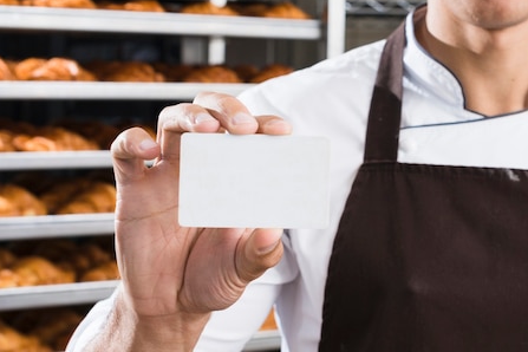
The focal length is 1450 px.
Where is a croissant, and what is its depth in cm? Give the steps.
Position in the image: (51, 70)
Opposite edges: (14, 67), (96, 77)
Apparent size = √((96 − 14)² + (77 − 67)²) = 83 px
Physical size ≈ 10.9 cm
Depth = focal length × physical size ÷ apparent size = 1450 × 10.9 ÷ 83 = 190.4 cm
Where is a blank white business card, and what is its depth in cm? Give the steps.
Position in the image: (253, 181)
Opposite edges: (180, 180), (327, 182)
Apparent size = √((327 − 180)² + (182 − 180)²) = 147 px
Physical size ≈ 9.8 cm
Depth = focal length × physical size ÷ apparent size = 1450 × 9.8 ÷ 147 = 96.7 cm
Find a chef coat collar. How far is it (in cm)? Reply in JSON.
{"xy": [451, 88], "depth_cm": 126.6}
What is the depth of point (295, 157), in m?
0.972
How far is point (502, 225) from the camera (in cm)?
124.0
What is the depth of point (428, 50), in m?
1.294
